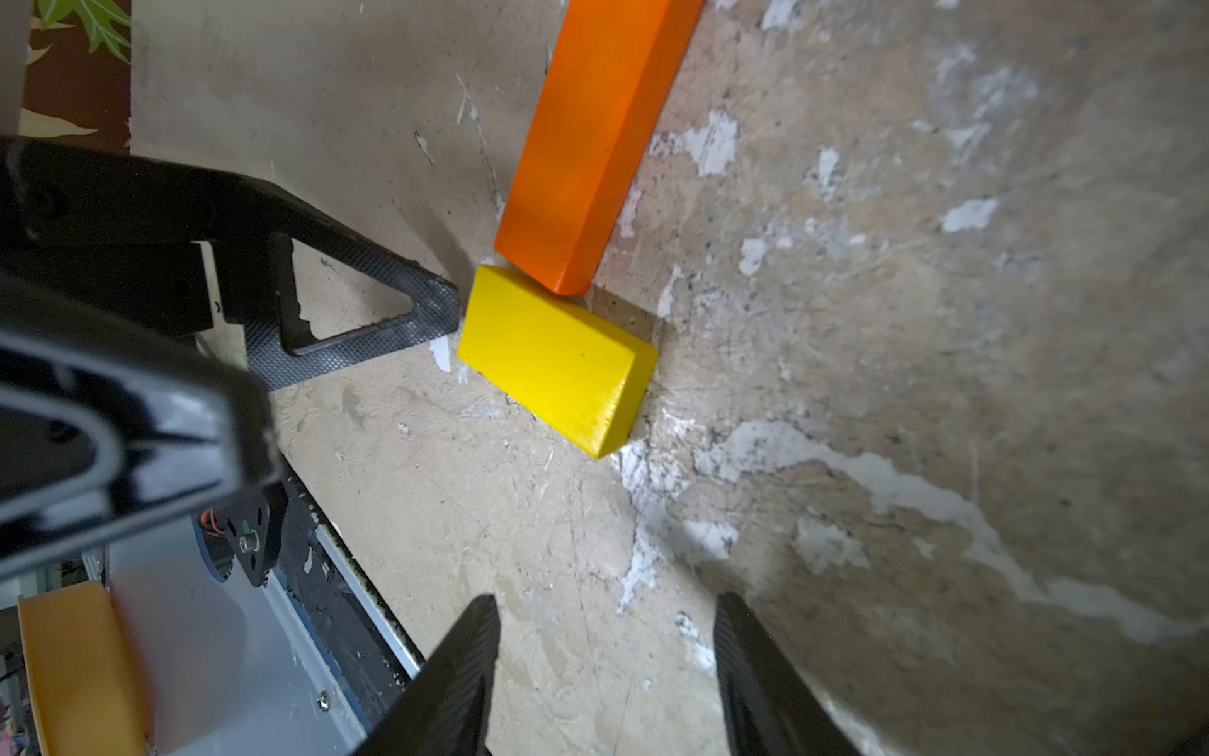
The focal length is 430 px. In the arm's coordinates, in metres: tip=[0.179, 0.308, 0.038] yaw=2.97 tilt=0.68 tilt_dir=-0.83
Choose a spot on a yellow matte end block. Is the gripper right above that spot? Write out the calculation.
Yellow matte end block: pixel (556, 355)
Spot straight below the gripper: (662, 560)
Error right in the image ≈ -0.025 m
Error up in the image ≈ 0.054 m
Image right, in the arm's axes = (cos(yaw), sin(yaw)) = (cos(2.97), sin(2.97)) = (-0.985, 0.171)
Image up, in the arm's axes = (-sin(yaw), cos(yaw)) = (-0.171, -0.985)
Move = error right · image right + error up · image up = -0.025 · (-0.985, 0.171) + 0.054 · (-0.171, -0.985) = (0.015, -0.057) m
New position = tip + move = (0.179, 0.308) + (0.015, -0.057) = (0.194, 0.251) m
Distance to move = √(0.015² + (-0.057)²) = 0.059 m
Lined up (within 0.02 m)? 0.059 ≥ 0.02, so no
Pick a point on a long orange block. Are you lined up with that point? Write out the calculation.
Long orange block: pixel (623, 40)
Spot straight below the gripper: (662, 560)
Error right in the image ≈ -0.003 m
Error up in the image ≈ 0.122 m
Image right, in the arm's axes = (cos(yaw), sin(yaw)) = (cos(2.97), sin(2.97)) = (-0.985, 0.171)
Image up, in the arm's axes = (-sin(yaw), cos(yaw)) = (-0.171, -0.985)
Move = error right · image right + error up · image up = -0.003 · (-0.985, 0.171) + 0.122 · (-0.171, -0.985) = (-0.018, -0.121) m
New position = tip + move = (0.179, 0.308) + (-0.018, -0.121) = (0.161, 0.187) m
Distance to move = √((-0.018)² + (-0.121)²) = 0.122 m
Lined up (within 0.02 m)? 0.122 ≥ 0.02, so no
